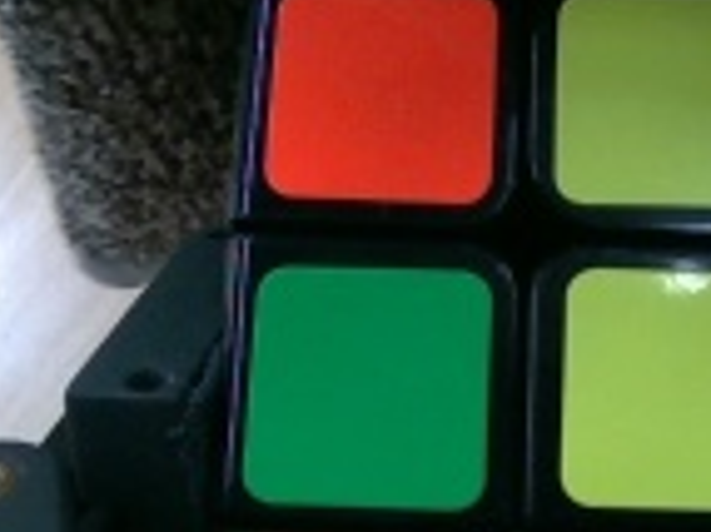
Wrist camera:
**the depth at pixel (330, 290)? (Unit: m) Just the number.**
0.08

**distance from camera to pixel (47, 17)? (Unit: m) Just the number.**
0.12

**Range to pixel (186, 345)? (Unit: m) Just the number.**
0.08

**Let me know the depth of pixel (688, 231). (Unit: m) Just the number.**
0.08

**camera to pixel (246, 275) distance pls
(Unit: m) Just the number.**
0.08

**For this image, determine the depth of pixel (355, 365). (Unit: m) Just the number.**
0.08

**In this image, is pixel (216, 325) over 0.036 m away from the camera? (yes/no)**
Yes.

